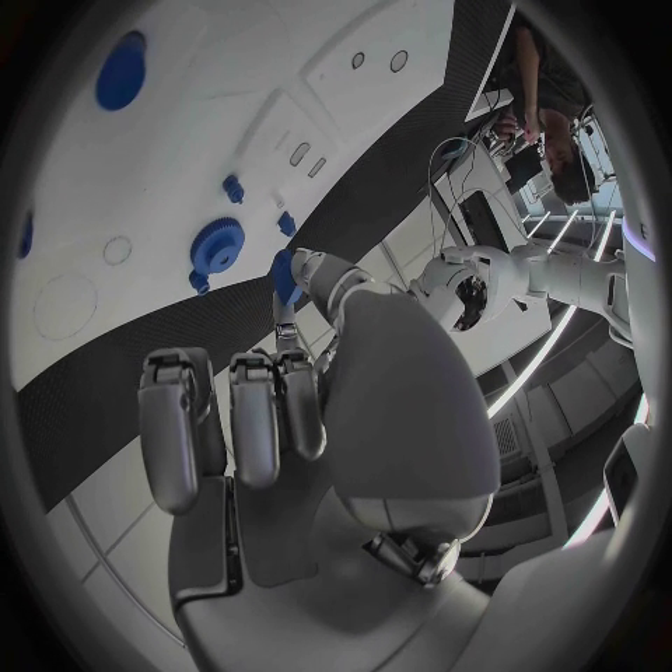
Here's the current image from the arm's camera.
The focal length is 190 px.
**Question:** Estimate the camera's range to pixel (247, 226). Tell me briefly.
**Answer:** Approximately 19.9 centimetres.

**Question:** What distance separates the gear seen at (217, 245) from pixel (296, 147)? Tell me briefly.
**Answer:** Around 11.0 centimetres.

**Question:** Can you tell if pixel (345, 238) is more than 100 centimetres away from the camera? Write 1 for yes and 0 for no.
**Answer:** 0

